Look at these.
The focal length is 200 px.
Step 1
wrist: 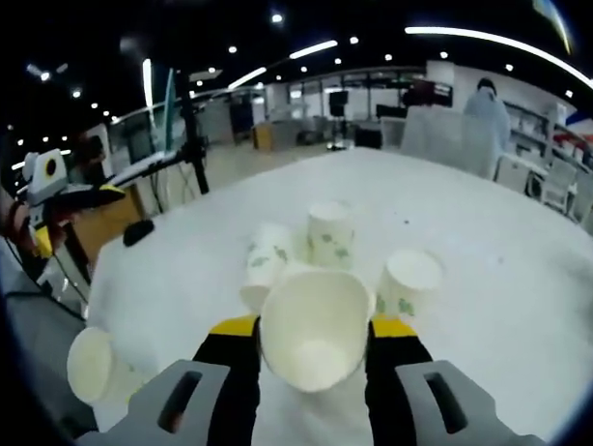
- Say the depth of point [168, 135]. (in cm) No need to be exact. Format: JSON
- {"value_cm": 44}
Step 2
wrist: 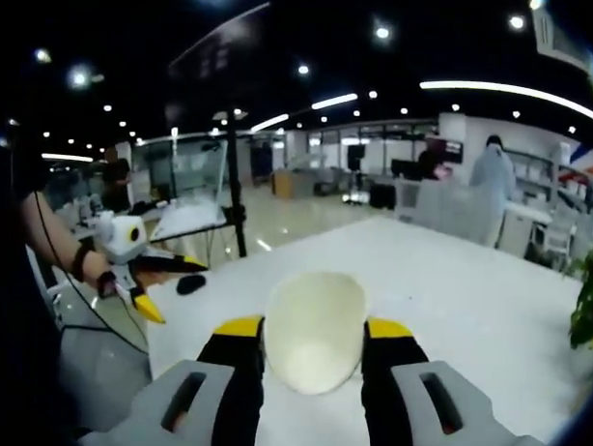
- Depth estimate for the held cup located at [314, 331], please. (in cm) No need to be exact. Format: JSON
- {"value_cm": 11}
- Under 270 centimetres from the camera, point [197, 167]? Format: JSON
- {"value": false}
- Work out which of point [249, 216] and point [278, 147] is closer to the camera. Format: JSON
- {"value": "point [249, 216]"}
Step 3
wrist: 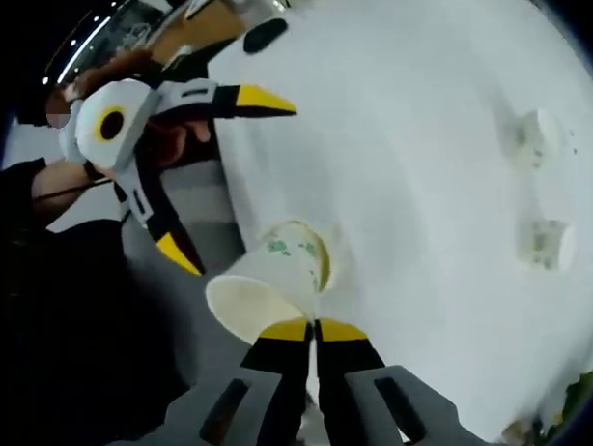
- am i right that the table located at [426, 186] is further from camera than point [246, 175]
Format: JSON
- {"value": false}
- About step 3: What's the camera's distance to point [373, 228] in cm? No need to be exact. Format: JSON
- {"value_cm": 22}
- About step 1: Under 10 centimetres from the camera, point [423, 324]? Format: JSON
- {"value": false}
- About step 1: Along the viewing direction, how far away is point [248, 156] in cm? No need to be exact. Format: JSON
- {"value_cm": 466}
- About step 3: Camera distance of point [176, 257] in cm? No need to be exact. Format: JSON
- {"value_cm": 15}
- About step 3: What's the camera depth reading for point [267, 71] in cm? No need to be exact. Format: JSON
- {"value_cm": 27}
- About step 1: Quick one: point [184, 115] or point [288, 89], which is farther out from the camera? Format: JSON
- {"value": "point [288, 89]"}
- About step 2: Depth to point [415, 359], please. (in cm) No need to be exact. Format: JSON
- {"value_cm": 6}
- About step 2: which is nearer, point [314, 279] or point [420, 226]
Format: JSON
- {"value": "point [314, 279]"}
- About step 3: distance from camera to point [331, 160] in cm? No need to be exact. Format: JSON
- {"value_cm": 24}
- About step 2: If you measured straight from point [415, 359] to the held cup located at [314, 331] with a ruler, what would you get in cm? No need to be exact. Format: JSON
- {"value_cm": 6}
